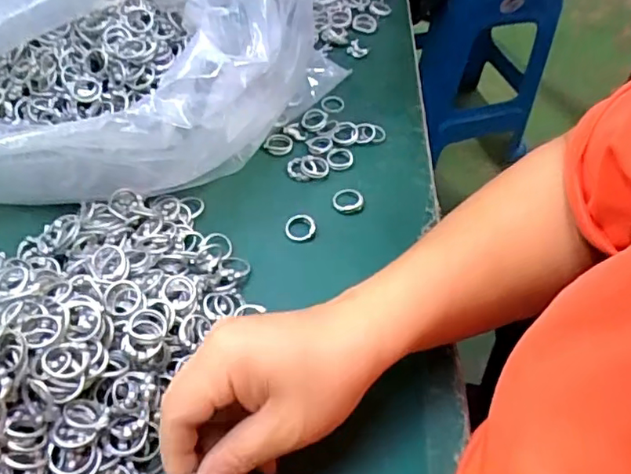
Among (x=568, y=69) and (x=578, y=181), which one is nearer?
(x=578, y=181)

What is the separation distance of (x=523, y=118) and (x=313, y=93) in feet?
3.246

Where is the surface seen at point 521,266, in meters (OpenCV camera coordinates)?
(0.110, 0.016, 0.310)

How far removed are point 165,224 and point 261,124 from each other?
9.6cm

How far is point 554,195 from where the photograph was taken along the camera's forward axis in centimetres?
31.8

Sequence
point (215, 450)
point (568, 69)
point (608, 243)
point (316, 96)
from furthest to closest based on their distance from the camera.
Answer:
point (568, 69) > point (316, 96) > point (608, 243) > point (215, 450)

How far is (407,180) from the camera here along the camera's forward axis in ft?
1.474

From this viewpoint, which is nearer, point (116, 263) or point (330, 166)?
point (116, 263)

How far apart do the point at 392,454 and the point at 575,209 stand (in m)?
0.164

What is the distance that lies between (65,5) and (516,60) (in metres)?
1.245

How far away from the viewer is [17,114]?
0.424m

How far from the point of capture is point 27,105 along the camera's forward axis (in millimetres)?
421

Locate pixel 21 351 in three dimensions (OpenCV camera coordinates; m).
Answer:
(-0.143, 0.055, 0.276)

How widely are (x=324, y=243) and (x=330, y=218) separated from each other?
0.021m

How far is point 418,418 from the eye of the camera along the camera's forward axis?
12.92 inches

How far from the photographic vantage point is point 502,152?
1.458 meters

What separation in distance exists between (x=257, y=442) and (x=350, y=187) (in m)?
0.227

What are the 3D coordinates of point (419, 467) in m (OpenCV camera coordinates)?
(0.056, 0.124, 0.314)

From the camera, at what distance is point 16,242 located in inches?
15.09

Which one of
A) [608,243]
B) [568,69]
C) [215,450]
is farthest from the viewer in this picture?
[568,69]

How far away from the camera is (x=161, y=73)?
0.412 meters

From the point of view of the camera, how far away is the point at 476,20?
3.495ft

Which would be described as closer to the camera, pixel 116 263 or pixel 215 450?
pixel 215 450
